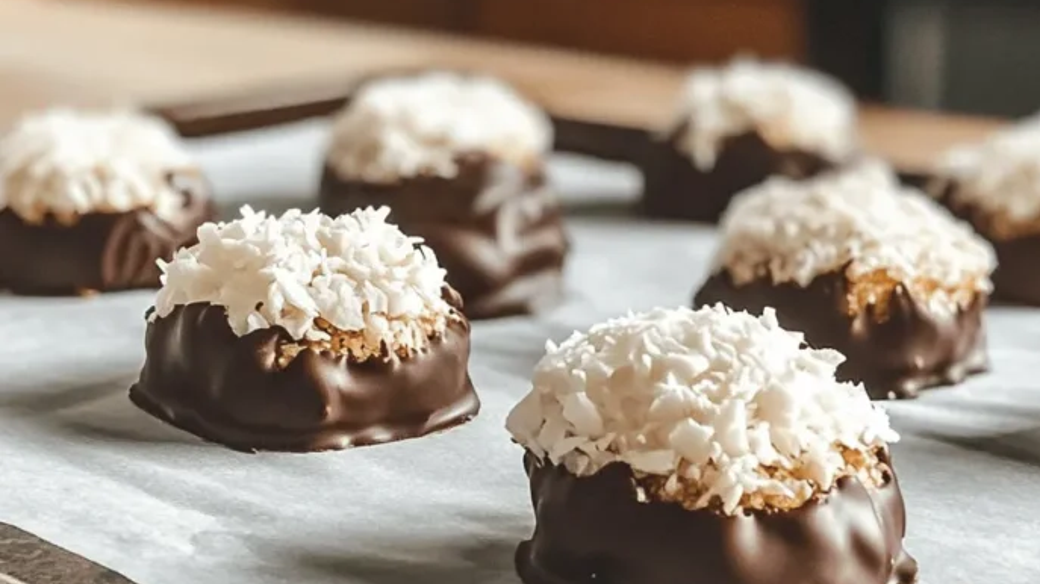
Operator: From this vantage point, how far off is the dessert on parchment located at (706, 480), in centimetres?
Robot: 42.7
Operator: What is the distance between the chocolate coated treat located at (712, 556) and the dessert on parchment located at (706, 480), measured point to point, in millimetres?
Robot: 11
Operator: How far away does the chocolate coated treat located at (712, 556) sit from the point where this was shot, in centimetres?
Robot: 42.2
